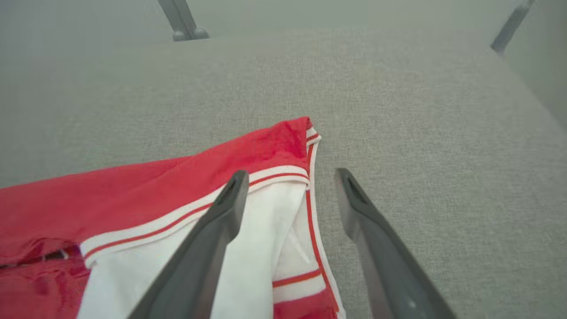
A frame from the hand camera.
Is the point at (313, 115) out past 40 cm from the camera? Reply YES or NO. NO.
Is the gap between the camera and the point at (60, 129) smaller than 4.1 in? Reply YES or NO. NO.
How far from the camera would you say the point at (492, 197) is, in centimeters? 17.1 cm.
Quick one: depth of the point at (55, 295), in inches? 6.2 in.
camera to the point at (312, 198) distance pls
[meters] 0.179 m.
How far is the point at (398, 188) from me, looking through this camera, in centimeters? 17.9 cm.
